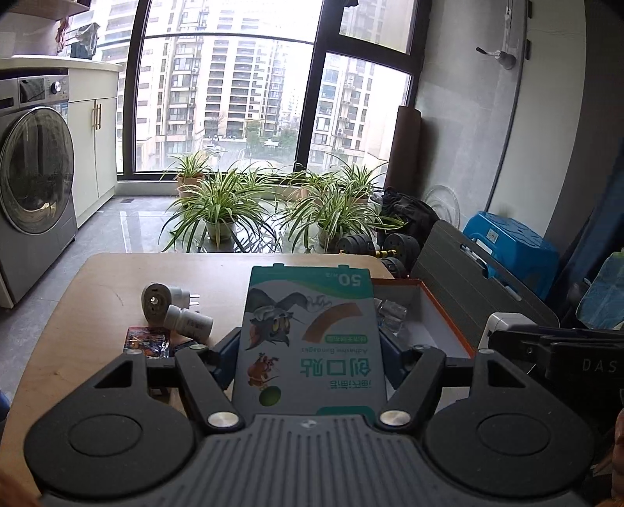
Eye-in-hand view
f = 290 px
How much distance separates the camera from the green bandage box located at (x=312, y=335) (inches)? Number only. 5.2
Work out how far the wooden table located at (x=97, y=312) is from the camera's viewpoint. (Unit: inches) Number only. 12.9
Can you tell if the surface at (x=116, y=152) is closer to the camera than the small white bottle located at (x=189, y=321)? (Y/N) N.
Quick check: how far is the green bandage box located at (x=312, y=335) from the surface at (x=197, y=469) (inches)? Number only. 3.6
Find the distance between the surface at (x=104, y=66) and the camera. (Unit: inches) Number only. 38.6
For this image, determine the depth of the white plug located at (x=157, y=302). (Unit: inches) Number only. 12.3
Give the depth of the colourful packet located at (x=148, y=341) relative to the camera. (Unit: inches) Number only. 11.2
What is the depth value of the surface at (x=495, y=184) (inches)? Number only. 43.7
